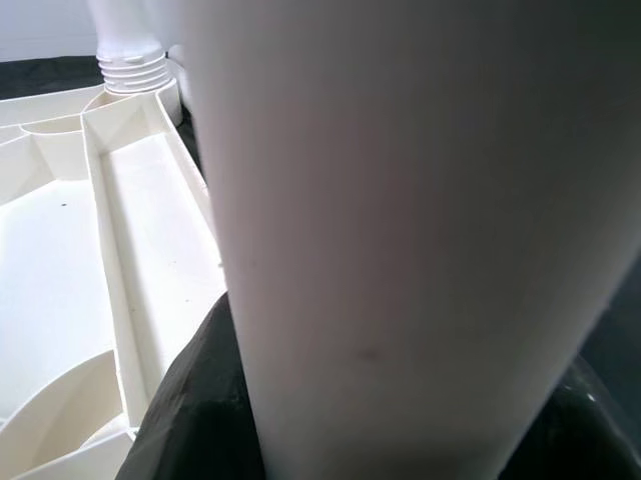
> What's the depth of the leg at (x=401, y=200) in this frame? Measure in cm.
4.6 cm
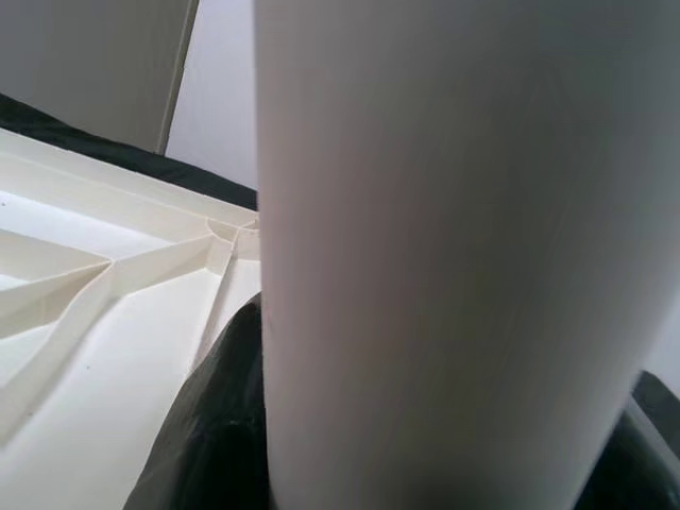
> What's the depth of point (x=287, y=20) in this frame? Measure in cm.
4.6 cm
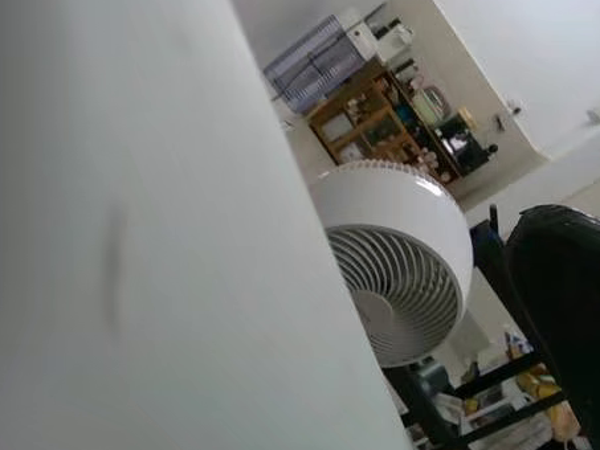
> What's the depth of the leg at (x=73, y=220) in this frame? Measure in cm.
7.9 cm
